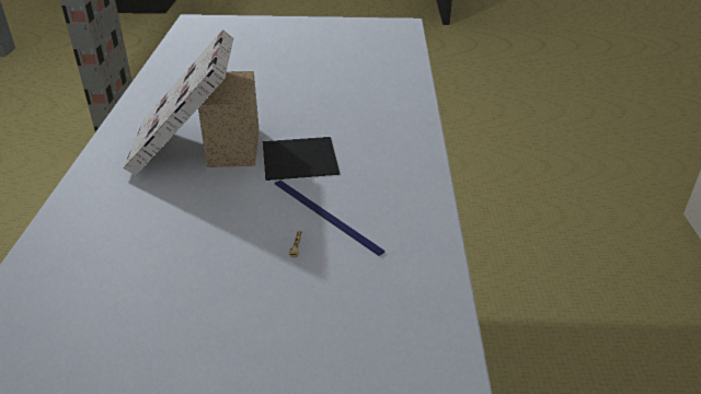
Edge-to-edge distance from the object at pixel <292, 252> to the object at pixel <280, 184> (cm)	4.3 centimetres
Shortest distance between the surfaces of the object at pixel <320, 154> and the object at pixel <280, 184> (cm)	0.5 centimetres
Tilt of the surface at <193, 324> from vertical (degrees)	90 degrees
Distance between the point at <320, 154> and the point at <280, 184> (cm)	9.2 centimetres
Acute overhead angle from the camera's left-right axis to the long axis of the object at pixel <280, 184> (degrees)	47 degrees
